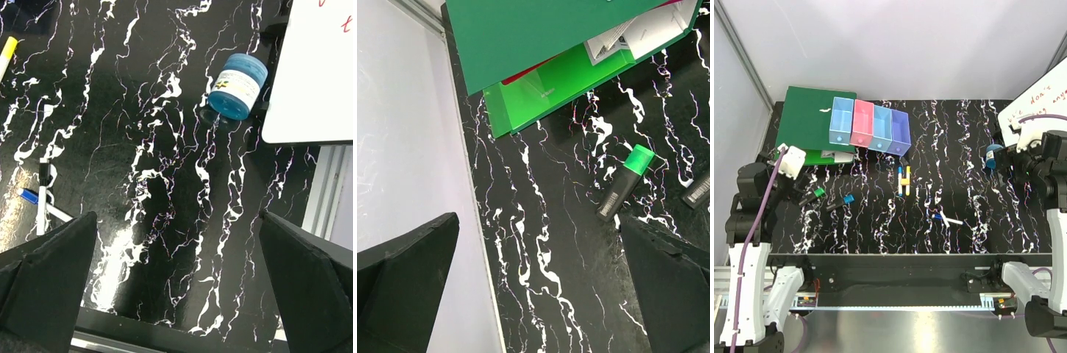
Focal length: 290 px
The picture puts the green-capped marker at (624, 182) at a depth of 14.0 inches.
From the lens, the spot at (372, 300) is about 3.0 inches away.
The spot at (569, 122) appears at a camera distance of 16.7 inches.
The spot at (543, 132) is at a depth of 17.5 inches.
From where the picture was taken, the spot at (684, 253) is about 3.5 inches away.
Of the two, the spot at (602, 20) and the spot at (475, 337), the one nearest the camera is the spot at (602, 20).
